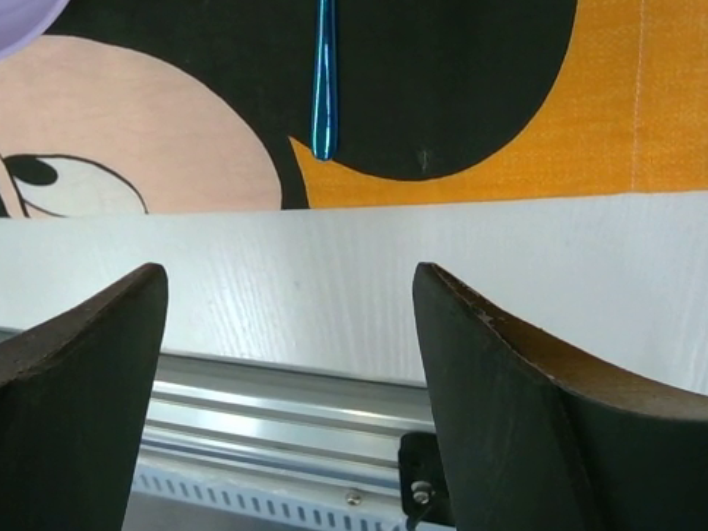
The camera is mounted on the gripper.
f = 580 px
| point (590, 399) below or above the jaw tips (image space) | below |
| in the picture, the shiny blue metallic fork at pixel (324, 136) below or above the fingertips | above |
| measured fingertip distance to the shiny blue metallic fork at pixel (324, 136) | 0.095 metres |
